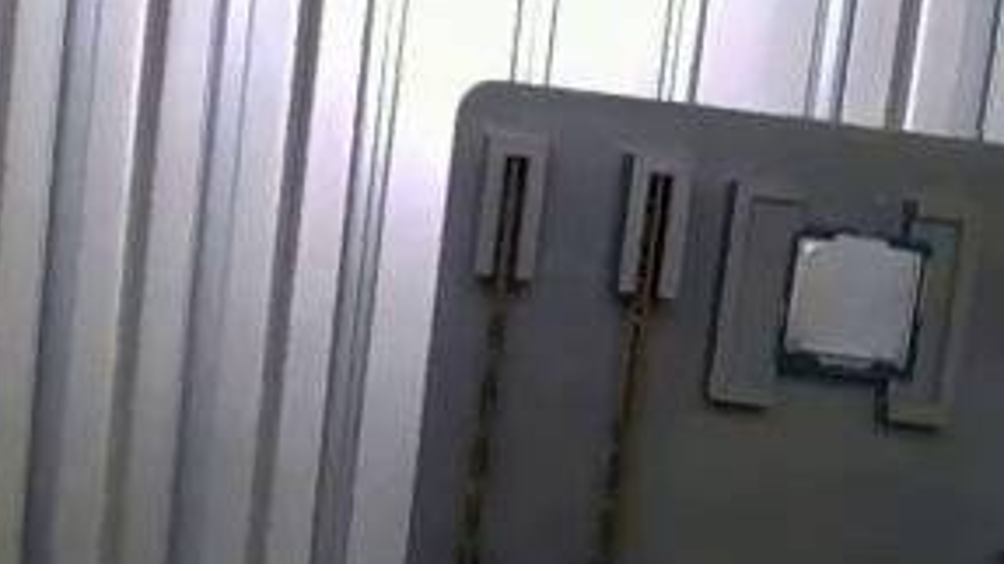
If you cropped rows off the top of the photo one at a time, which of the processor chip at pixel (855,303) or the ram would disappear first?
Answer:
the processor chip
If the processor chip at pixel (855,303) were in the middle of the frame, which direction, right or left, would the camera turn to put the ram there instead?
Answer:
left
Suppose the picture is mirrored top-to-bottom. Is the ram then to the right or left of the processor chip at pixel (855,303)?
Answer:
left
